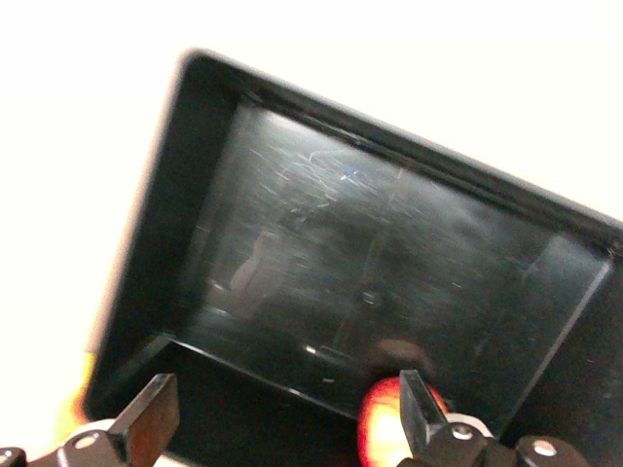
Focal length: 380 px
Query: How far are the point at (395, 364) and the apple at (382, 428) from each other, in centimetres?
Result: 6.4cm
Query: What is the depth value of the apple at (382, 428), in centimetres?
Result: 26.4cm
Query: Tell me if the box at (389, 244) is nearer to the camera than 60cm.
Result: yes
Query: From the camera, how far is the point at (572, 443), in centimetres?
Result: 25.1cm
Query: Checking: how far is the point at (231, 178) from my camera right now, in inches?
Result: 11.8in
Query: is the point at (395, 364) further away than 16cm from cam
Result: yes
